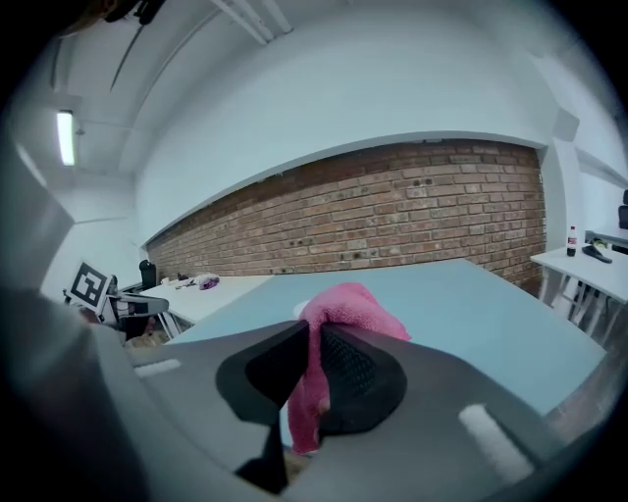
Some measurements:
How far back from the lens is the surface at x=216, y=175 in millimeters?
The camera is 895 millimetres from the surface at x=216, y=175.
Give me the range from the camera to the surface at x=293, y=125. In millimeters, please.
It's roughly 664 millimetres from the lens.
Tell me the distance from the viewpoint to the surface at x=269, y=337. In millimeters, please.
Around 72 millimetres.
Less than 620 millimetres between the lens and the surface at x=234, y=208?
no
